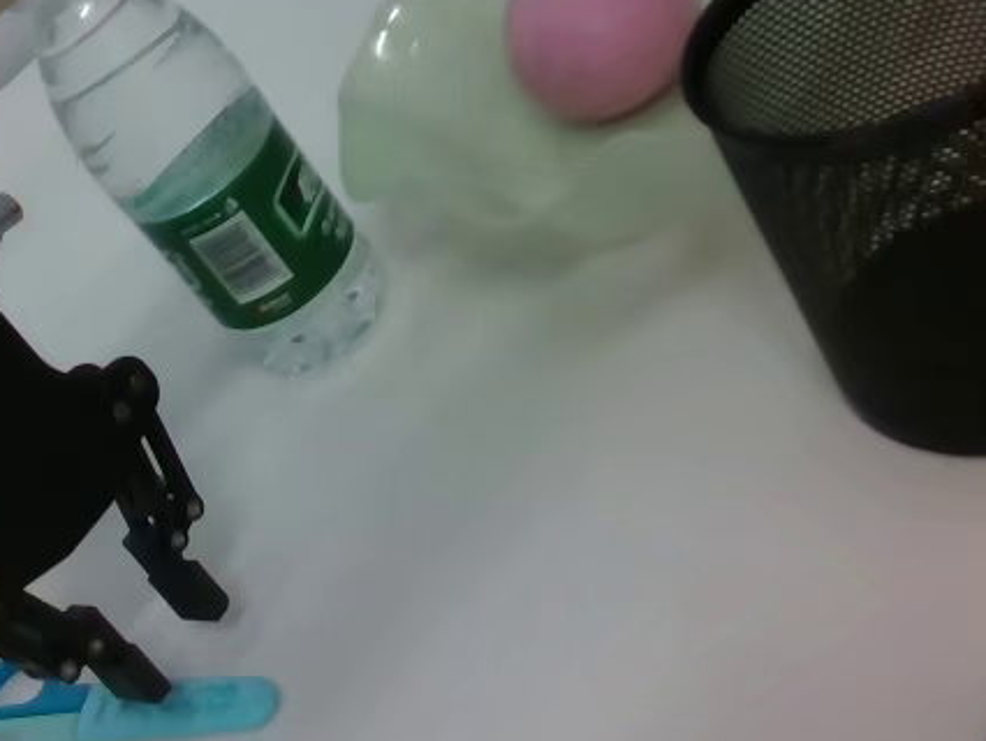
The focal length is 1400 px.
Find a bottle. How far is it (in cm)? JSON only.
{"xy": [158, 107], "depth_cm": 43.0}
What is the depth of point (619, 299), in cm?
43.0
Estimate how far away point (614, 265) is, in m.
0.443
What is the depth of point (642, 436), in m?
0.386
